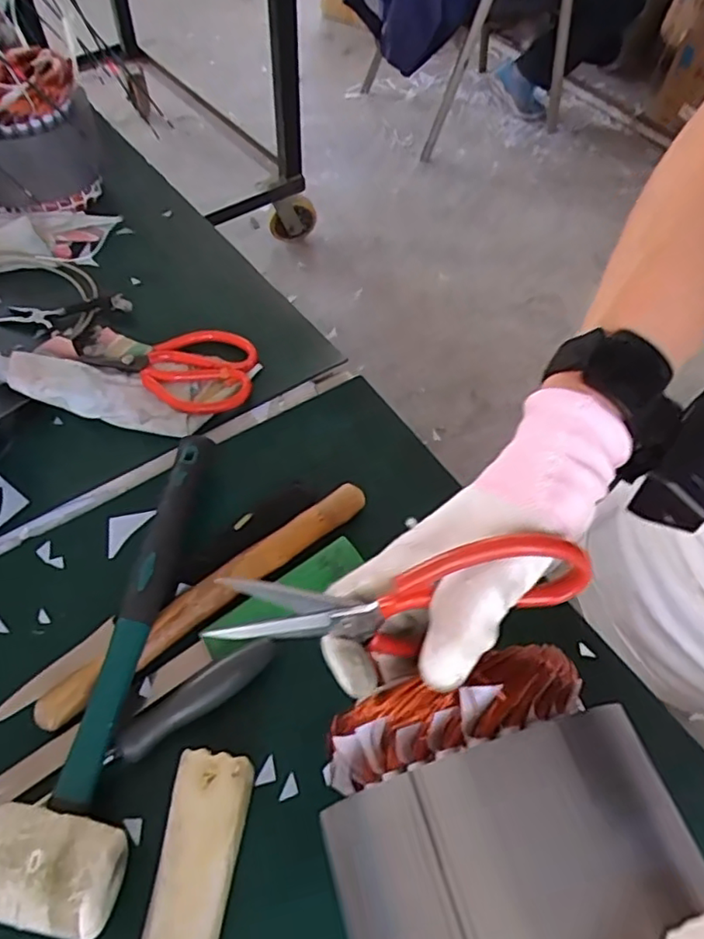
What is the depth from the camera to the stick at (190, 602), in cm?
41.2
